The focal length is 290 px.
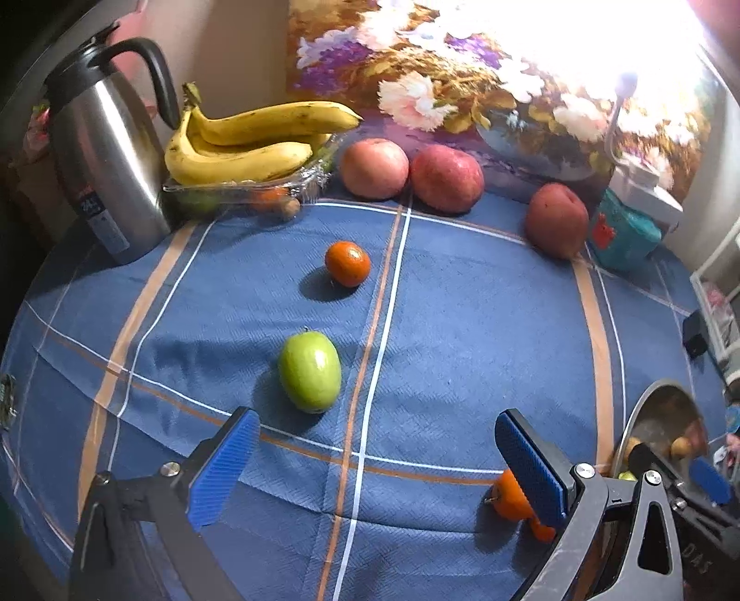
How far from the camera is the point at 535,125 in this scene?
0.226 meters

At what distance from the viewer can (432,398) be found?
18.6 cm

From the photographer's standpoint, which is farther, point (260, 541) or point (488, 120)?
point (488, 120)

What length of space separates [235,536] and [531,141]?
0.462 meters

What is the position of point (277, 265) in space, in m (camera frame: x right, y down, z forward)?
(-0.084, -0.053, 0.234)

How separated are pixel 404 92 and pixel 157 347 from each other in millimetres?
351

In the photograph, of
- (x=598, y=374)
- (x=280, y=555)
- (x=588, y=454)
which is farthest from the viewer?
(x=598, y=374)

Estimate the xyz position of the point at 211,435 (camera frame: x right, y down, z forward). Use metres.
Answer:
(-0.112, 0.076, 0.162)

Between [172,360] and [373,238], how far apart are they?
0.204 metres

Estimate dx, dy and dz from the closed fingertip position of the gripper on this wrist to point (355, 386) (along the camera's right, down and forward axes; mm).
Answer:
(-12, 6, 58)

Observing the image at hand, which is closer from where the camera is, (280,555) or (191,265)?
(280,555)

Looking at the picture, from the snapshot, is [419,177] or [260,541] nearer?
[260,541]

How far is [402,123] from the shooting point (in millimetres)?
264

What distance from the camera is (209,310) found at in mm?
208

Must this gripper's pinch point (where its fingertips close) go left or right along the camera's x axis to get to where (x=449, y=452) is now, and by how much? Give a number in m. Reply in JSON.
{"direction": "right", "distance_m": 0.049}

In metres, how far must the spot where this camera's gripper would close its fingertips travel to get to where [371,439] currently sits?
0.056

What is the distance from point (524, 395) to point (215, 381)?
0.749 feet

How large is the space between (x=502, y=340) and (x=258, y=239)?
234 millimetres

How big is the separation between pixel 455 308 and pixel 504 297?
0.050m

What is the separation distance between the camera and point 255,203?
248 millimetres

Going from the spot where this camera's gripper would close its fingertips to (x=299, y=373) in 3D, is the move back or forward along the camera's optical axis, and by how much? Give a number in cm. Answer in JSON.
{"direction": "forward", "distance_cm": 2.6}

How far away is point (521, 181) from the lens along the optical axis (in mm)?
287

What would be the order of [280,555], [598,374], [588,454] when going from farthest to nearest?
[598,374]
[588,454]
[280,555]

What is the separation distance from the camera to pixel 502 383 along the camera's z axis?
0.629ft

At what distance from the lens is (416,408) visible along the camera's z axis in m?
0.182

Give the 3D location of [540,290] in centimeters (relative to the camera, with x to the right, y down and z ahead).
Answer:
(15.7, -3.3, 23.5)

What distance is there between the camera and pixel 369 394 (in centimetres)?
18.6
